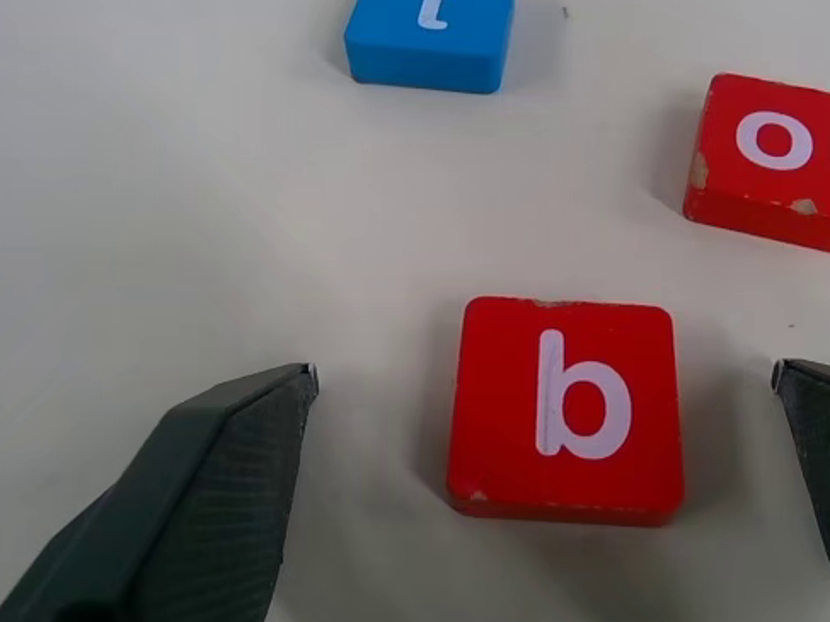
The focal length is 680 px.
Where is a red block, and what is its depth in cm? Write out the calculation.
Pixel: (564, 411)
Edges: (455, 405), (676, 417)
Size in pixels = √((676 - 455)² + (417 - 405)²) = 221 px
Physical size ≈ 3.0 cm
Depth = focal length × physical size / size in pixels = 680 × 3.0 / 221 = 9.2 cm
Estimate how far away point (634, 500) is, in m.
0.087
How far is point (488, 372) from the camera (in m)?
0.095
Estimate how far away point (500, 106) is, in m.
0.129
